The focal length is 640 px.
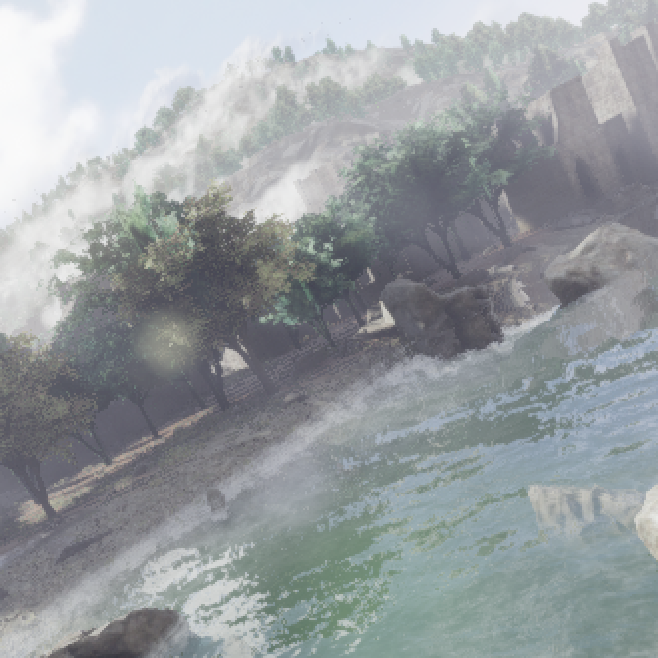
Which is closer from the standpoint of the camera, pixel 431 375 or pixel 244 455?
pixel 244 455

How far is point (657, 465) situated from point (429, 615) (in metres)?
6.66

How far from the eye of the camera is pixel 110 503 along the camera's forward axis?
2485 cm

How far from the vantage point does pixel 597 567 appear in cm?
1260

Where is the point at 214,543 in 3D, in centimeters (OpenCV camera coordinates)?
(-377, 706, 1984)

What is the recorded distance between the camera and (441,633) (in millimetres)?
12119

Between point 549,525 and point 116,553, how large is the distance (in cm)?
1389

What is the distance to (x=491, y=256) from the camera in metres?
55.1

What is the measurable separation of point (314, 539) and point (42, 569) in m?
10.1

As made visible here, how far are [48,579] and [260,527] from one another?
7.48 metres

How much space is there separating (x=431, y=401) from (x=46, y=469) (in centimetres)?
2552

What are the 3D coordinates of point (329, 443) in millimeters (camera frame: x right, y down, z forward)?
(-83, 4704, 25483)

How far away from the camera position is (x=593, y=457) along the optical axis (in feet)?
57.5

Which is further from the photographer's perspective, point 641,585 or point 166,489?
point 166,489

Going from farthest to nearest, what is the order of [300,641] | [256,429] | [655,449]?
[256,429] > [655,449] > [300,641]

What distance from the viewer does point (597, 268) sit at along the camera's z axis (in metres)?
32.1

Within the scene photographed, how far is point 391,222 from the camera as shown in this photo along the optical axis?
4799cm

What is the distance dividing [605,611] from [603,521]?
2.47 m

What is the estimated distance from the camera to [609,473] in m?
16.5

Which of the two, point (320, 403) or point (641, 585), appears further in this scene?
point (320, 403)

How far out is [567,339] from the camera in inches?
1076

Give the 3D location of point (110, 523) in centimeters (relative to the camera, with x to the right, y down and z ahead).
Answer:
(-838, 750, 2275)

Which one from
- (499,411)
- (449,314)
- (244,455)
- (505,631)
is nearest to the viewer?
(505,631)
